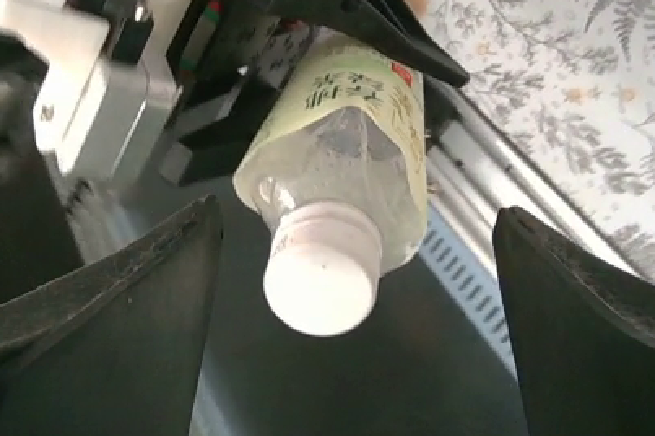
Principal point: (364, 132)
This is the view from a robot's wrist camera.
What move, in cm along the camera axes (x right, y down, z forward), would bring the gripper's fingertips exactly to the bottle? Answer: (-0.8, -0.7, 4.5)
